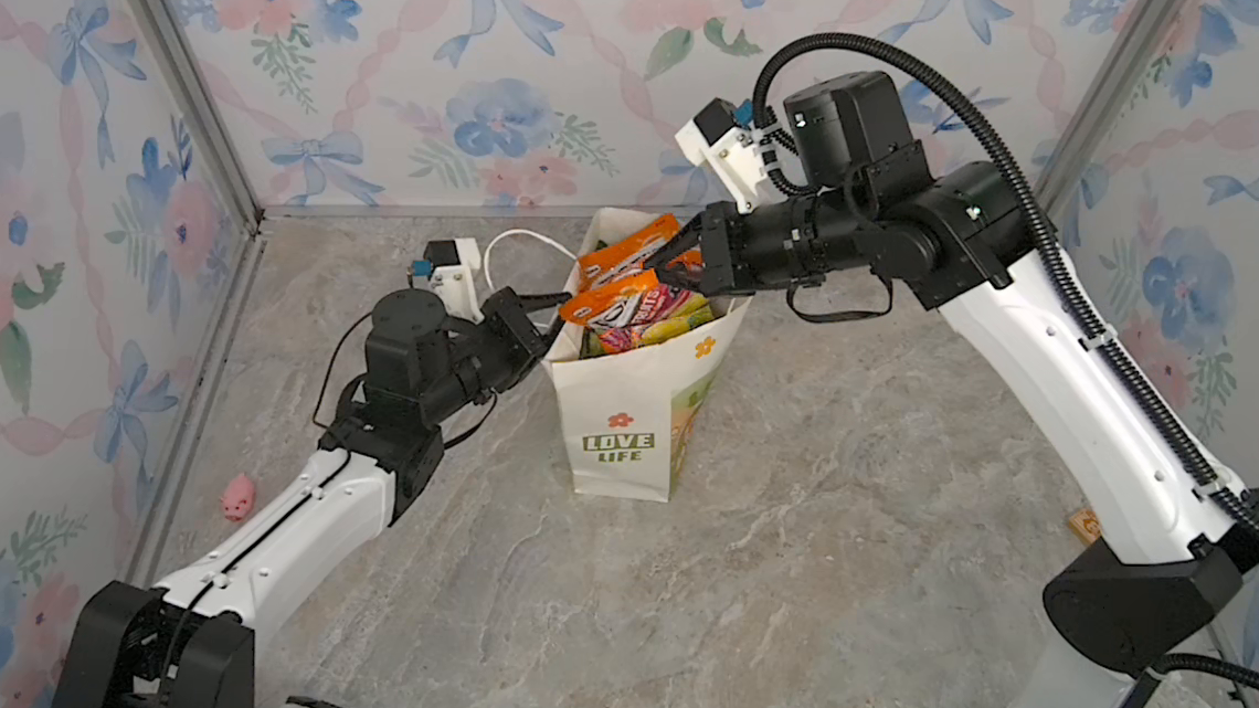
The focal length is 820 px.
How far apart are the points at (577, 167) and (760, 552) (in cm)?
59.7
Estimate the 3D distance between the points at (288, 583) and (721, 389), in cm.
64.4
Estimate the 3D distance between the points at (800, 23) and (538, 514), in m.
0.68
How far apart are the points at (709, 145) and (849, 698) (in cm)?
57.3
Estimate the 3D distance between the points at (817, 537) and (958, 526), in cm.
16.1
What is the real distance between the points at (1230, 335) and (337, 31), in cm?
109.4
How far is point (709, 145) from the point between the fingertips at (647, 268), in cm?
11.5
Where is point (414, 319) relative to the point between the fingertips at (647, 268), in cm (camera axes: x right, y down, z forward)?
-18.3, 4.0, -3.4
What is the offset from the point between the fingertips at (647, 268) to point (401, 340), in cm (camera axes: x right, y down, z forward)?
-18.8, 5.6, -5.3
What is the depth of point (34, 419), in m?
0.78
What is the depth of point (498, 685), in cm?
82.0
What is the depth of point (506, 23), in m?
1.04
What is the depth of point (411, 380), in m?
0.63
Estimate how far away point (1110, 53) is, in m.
1.05
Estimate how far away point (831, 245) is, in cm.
55.6
